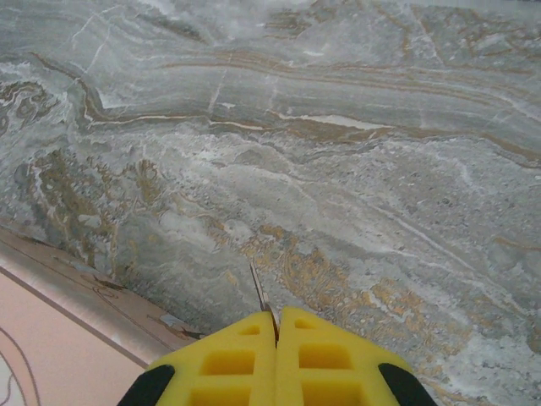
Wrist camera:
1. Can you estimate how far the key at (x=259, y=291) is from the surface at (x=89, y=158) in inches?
5.7 inches
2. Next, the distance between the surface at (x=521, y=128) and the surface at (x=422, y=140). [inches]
2.3 inches
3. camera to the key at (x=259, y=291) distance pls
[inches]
6.9 inches
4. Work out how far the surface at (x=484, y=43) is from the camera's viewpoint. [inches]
8.6 inches
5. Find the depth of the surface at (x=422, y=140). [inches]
7.8 inches
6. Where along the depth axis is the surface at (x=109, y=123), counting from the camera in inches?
8.9 inches
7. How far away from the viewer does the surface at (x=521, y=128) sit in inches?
7.7 inches
